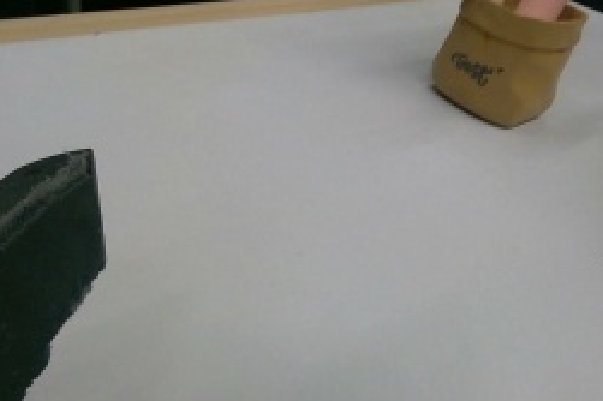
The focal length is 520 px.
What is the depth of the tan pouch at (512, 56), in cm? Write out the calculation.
Actual size ≈ 7.4 cm
Opposite edges: (452, 31), (559, 76)
Size in pixels = √((559 - 452)² + (76 - 31)²) = 116 px
Depth = focal length × actual size / size in pixels = 520 × 7.4 / 116 = 33.2 cm
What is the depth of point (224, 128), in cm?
30.4
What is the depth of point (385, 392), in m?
0.177
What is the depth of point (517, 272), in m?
0.238
